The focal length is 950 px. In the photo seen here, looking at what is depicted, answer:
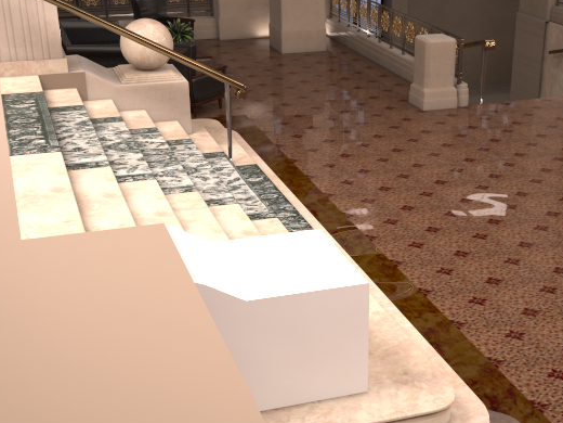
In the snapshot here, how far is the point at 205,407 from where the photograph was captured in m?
3.60

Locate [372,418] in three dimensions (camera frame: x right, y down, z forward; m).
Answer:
(0.48, 1.09, 4.96)

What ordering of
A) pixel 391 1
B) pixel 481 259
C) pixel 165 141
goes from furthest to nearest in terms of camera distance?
1. pixel 391 1
2. pixel 165 141
3. pixel 481 259

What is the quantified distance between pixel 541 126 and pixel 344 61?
13.4 ft

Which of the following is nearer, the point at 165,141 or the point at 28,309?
the point at 28,309

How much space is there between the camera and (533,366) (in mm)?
5712

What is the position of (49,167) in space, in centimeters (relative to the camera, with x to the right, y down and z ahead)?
(-150, -27, 640)

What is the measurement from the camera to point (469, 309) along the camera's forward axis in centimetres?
646

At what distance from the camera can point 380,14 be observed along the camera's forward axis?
13.9 meters

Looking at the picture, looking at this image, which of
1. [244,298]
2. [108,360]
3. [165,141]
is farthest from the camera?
[165,141]

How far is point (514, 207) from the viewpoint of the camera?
831 cm

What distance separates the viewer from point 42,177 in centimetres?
621

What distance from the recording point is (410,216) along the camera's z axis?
816 centimetres

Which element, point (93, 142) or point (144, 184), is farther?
point (93, 142)

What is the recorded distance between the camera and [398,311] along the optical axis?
6.45 metres

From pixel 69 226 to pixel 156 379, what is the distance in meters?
1.83

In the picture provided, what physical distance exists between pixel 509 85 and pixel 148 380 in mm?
23015

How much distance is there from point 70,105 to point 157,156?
1.08 metres

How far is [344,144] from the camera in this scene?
33.3ft

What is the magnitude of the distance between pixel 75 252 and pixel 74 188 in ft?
4.78

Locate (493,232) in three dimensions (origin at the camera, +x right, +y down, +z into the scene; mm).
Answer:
(1741, 171, 7770)

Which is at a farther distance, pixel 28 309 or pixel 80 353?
pixel 28 309

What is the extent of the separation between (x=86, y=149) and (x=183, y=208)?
1.01m
